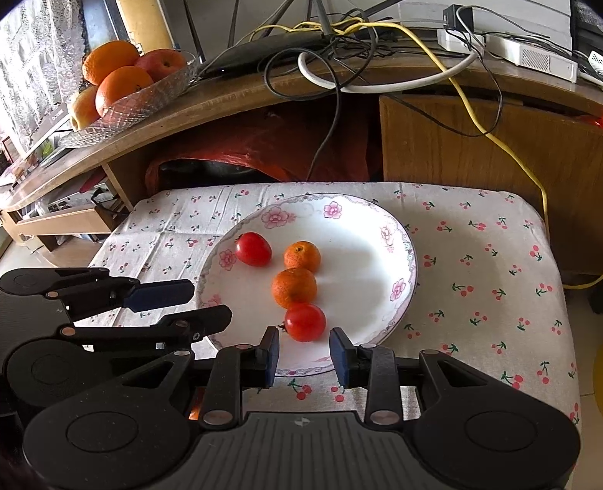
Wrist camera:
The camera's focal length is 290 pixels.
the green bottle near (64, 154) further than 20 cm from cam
I can't answer that: there isn't a green bottle in the photo.

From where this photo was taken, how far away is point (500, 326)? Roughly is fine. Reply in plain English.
Its depth is about 18 cm.

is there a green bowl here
No

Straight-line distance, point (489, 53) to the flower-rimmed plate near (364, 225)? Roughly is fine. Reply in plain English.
34 cm

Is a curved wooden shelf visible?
Yes

